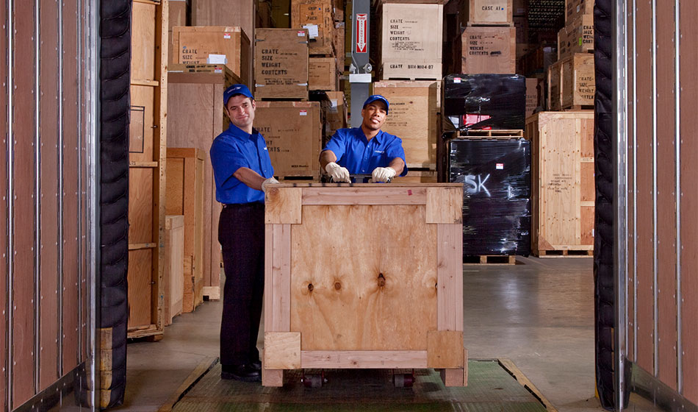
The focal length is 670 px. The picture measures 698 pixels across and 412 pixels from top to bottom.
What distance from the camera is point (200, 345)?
523 centimetres

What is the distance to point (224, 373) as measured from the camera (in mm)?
4254

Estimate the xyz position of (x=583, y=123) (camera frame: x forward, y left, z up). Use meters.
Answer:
(10.91, -3.78, 1.34)

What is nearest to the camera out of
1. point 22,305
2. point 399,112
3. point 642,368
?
point 22,305

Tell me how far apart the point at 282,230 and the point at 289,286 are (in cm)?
29

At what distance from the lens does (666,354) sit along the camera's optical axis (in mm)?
2932

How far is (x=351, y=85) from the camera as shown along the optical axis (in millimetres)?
6938

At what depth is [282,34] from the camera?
29.7 ft

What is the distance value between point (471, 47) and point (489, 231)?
9.39 feet

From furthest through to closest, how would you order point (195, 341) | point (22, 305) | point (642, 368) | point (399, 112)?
point (399, 112)
point (195, 341)
point (642, 368)
point (22, 305)

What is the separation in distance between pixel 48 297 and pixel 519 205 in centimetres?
790

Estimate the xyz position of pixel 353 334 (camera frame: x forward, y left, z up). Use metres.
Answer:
(3.43, -0.02, -0.65)

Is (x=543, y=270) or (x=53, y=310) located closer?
(x=53, y=310)

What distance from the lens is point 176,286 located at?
619cm

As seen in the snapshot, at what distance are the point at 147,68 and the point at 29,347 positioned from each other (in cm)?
284

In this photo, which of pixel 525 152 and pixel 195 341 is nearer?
pixel 195 341

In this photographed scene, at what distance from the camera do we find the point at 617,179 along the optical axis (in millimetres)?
3463

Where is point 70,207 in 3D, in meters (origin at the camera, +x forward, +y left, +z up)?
(3.25, 1.34, -0.01)

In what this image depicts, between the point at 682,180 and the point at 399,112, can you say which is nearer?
the point at 682,180

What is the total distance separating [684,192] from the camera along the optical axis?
2.73m

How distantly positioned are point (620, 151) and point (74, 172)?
274 cm

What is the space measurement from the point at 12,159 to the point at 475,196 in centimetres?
794

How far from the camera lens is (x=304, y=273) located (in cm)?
342
